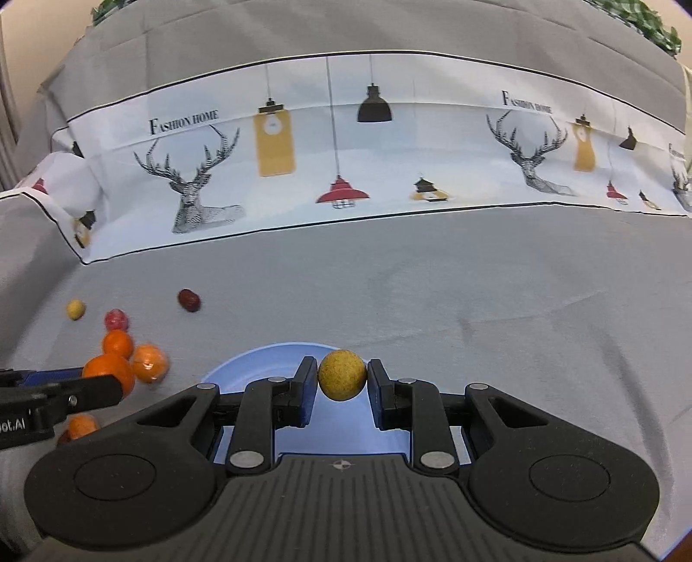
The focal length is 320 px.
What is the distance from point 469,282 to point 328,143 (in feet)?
1.031

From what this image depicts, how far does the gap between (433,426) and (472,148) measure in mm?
548

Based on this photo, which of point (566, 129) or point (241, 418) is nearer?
point (241, 418)

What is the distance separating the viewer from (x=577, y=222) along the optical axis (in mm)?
423

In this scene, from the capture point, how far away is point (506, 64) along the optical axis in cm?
41.1

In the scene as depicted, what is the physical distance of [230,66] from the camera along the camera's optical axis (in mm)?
405

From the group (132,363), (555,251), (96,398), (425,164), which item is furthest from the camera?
(425,164)

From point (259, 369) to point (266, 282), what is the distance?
4.89 inches

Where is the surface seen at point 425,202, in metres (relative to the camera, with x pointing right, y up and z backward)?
(0.122, 0.130, -0.461)

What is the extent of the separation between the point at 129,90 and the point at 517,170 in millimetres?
715

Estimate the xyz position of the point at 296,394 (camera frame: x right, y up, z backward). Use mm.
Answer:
(-15, -33, -96)

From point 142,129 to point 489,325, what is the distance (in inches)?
23.42

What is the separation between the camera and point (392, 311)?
1.062 feet

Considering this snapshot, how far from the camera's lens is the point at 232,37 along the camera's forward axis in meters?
0.377

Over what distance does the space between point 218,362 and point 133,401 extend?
102 mm

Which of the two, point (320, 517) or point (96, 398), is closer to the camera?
point (320, 517)

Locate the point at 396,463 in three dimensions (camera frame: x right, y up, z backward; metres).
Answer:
(0.011, -0.035, -0.058)

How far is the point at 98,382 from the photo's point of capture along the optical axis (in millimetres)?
131

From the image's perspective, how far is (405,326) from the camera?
0.310 meters

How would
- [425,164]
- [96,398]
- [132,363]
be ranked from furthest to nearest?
[425,164], [132,363], [96,398]

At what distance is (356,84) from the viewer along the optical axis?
0.437 metres

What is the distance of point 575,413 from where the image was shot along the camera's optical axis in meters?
0.220

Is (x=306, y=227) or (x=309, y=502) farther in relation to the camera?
(x=306, y=227)
